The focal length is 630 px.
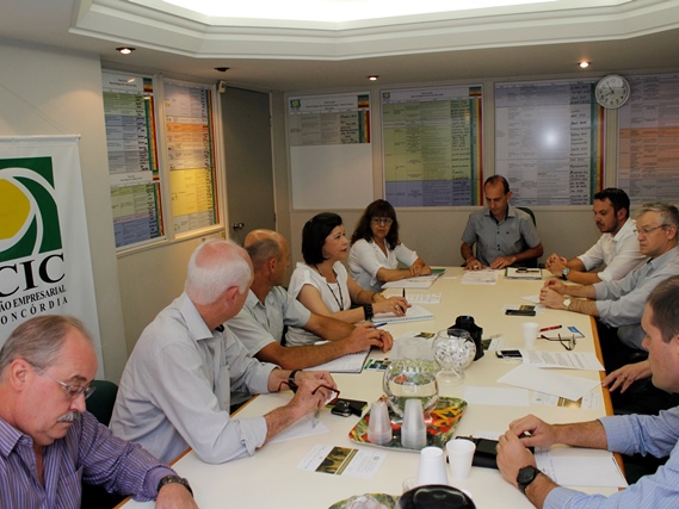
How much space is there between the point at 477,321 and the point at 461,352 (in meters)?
0.79

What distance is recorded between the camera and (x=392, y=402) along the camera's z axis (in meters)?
1.94

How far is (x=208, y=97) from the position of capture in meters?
5.00

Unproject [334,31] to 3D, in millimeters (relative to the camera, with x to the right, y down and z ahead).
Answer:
(-31, -1453, 4086)

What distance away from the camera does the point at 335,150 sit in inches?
236

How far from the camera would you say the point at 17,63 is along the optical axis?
3.12 metres

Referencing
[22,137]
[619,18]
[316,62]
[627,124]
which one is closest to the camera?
[22,137]

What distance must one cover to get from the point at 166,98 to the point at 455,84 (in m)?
2.53

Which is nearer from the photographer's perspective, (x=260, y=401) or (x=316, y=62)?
(x=260, y=401)

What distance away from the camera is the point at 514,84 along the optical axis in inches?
214

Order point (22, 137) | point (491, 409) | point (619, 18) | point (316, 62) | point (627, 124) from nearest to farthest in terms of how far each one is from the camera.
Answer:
point (491, 409), point (22, 137), point (619, 18), point (316, 62), point (627, 124)

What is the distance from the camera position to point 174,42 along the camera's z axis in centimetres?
363

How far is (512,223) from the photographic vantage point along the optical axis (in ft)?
16.5

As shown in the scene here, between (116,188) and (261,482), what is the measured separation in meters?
2.89

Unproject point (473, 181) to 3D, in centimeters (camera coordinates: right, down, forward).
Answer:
(121, -66, 567)

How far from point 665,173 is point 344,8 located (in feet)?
9.87

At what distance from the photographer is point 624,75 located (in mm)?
5193

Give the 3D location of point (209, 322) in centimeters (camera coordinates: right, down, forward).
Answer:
(-43, 22, 207)

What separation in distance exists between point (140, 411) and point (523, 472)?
118 cm

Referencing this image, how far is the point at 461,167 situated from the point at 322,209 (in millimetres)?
1374

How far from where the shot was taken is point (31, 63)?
3198mm

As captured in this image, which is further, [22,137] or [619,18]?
[619,18]

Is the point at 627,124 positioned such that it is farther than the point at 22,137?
Yes
